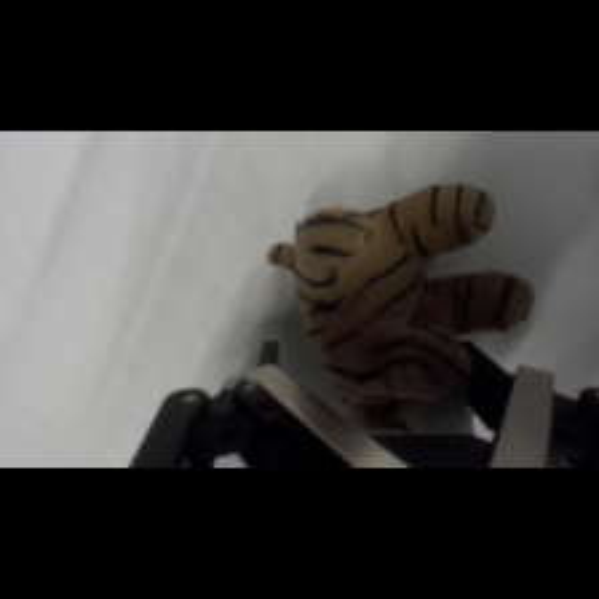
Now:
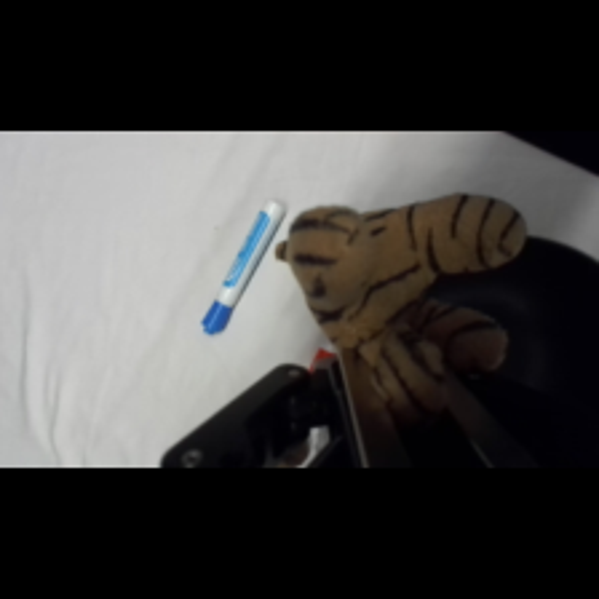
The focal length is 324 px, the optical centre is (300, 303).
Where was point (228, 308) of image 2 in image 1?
out of view
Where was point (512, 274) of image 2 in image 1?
out of view
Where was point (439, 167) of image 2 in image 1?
out of view
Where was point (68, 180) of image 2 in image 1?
out of view
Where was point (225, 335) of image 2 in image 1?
out of view
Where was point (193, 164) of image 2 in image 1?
out of view
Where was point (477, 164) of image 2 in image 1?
out of view
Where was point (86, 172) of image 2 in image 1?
out of view
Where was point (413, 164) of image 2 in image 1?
out of view
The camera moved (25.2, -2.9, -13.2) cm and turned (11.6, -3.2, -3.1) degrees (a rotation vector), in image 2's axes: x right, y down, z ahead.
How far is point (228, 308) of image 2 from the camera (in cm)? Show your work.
Match in image 1: out of view, so can't triangulate
Depth ≈ 27.7 cm
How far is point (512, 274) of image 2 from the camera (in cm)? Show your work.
Match in image 1: out of view, so can't triangulate
Depth ≈ 23.6 cm
